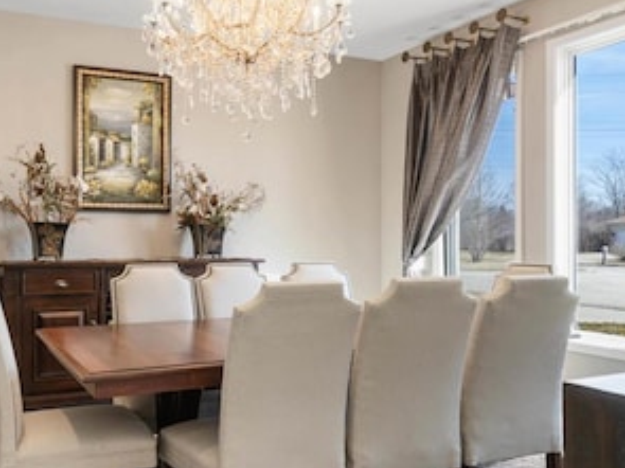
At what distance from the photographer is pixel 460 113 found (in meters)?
4.70

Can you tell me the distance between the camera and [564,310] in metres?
2.63

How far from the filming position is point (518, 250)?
4473 mm

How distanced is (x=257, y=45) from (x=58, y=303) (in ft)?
7.15

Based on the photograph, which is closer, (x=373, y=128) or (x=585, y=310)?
(x=585, y=310)

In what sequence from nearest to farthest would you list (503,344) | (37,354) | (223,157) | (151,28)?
(503,344)
(151,28)
(37,354)
(223,157)

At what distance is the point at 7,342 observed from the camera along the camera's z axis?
2.14 metres

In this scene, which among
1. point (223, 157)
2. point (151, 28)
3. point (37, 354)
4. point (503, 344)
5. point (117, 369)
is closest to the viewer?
point (117, 369)

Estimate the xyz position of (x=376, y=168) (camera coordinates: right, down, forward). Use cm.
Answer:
(52, -58, 574)

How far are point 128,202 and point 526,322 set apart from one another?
2.98 meters

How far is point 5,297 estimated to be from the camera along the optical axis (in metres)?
3.77

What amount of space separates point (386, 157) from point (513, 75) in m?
1.44

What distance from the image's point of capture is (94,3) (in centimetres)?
405

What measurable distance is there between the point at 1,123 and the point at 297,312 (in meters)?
3.14

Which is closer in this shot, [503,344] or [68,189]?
[503,344]

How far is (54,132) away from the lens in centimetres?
427

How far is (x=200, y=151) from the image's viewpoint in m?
4.85

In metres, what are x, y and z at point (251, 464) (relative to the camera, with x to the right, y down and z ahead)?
(-0.21, 0.74, 2.02)

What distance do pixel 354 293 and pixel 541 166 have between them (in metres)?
1.89

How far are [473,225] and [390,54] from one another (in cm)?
166

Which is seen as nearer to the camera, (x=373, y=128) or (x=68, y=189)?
(x=68, y=189)

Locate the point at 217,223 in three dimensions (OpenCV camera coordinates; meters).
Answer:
(-0.72, -0.08, 4.60)

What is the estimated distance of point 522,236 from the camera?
443cm
